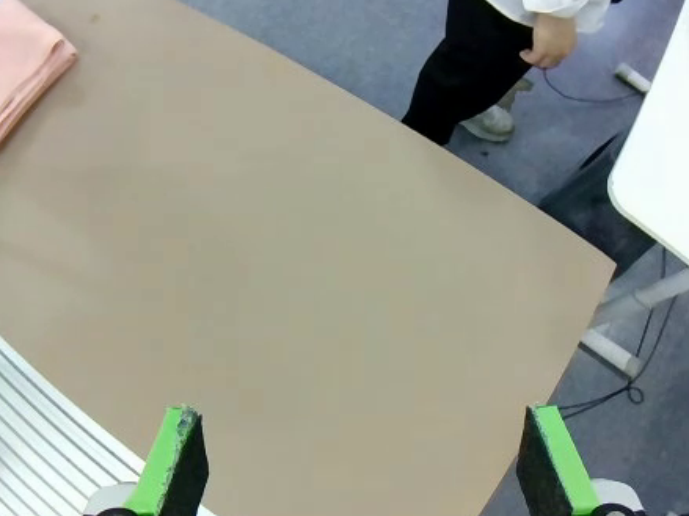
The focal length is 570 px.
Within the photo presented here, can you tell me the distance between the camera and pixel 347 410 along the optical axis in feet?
2.33

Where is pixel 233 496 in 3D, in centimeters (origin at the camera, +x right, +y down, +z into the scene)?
(-14.3, 30.6, 67.6)

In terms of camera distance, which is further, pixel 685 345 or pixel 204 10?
pixel 204 10

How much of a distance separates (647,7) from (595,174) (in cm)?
125.6

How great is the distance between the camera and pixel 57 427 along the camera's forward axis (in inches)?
32.48

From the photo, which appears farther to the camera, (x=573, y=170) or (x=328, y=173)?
(x=573, y=170)

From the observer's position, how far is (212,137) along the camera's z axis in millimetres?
811

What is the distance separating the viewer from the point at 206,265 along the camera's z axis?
757 millimetres

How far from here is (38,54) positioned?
79.2 cm

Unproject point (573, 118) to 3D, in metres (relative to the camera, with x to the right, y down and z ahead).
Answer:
(0.823, -0.505, 1.892)

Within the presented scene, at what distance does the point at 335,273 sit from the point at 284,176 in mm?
158

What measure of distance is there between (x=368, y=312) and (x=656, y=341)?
1346 millimetres

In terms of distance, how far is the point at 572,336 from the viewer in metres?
0.74

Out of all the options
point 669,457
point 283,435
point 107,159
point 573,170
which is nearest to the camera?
point 283,435

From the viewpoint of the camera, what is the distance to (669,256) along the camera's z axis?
5.843 feet

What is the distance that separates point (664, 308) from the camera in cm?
167.2

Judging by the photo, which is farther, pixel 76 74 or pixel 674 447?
pixel 674 447

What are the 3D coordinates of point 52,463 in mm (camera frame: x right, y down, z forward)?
(-481, 336, 808)

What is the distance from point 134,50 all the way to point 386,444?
2.371ft

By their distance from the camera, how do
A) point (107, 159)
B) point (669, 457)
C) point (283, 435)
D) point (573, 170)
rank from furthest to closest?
point (573, 170), point (669, 457), point (107, 159), point (283, 435)

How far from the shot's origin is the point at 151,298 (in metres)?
0.74

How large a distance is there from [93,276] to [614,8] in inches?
88.42

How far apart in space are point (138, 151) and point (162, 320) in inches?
10.26
